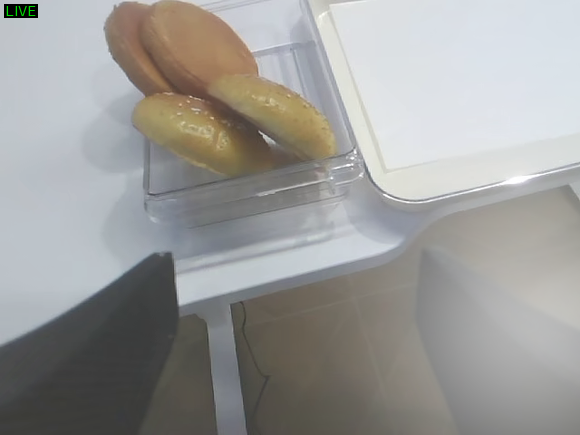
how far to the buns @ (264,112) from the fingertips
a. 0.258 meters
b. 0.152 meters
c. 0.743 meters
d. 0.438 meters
b
